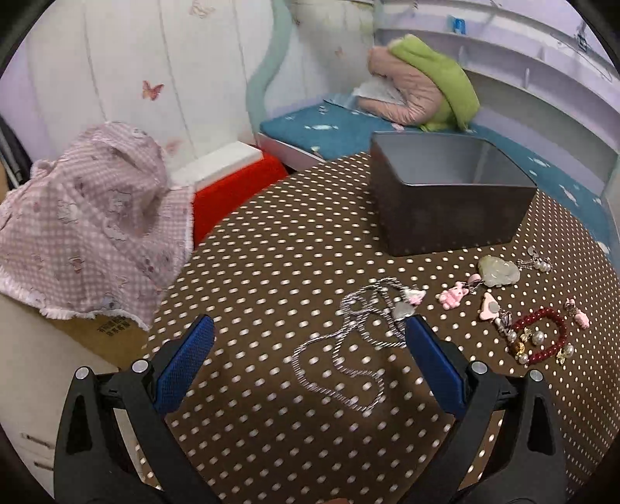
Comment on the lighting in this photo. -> The scene is evenly and fairly brightly lit.
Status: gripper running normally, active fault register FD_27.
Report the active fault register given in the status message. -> The active fault register is FD_27.
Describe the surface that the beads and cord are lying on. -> A brown cloth with white dots
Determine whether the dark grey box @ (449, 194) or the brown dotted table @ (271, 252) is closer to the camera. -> The dark grey box.
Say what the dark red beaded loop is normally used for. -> Wearing as jewellery
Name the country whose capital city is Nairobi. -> Nairobi is the capital of Kenya.
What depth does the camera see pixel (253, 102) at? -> 1167 mm.
